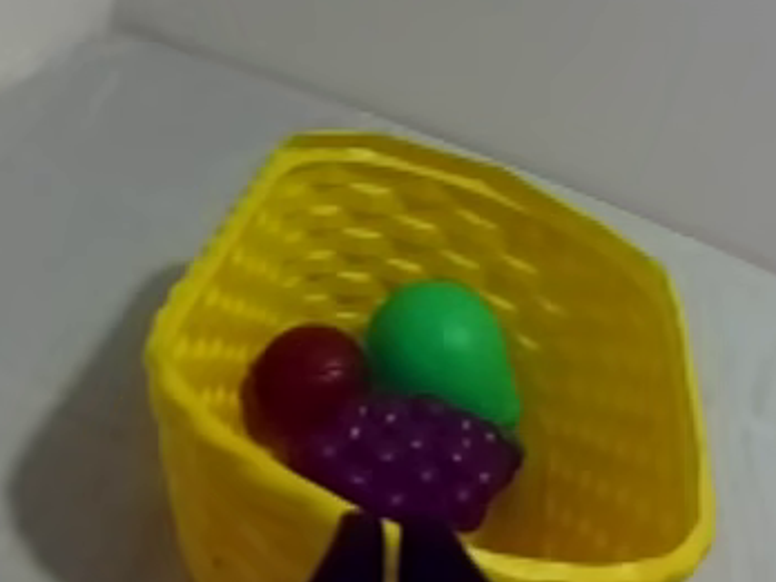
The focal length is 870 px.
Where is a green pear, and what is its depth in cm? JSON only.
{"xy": [442, 346], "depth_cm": 36.8}
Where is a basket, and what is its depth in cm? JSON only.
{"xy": [607, 369], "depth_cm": 36.7}
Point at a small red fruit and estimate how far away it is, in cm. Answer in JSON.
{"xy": [302, 377], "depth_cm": 34.8}
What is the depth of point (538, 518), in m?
0.34
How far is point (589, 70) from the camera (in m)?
0.59
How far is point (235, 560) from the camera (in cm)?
23.7
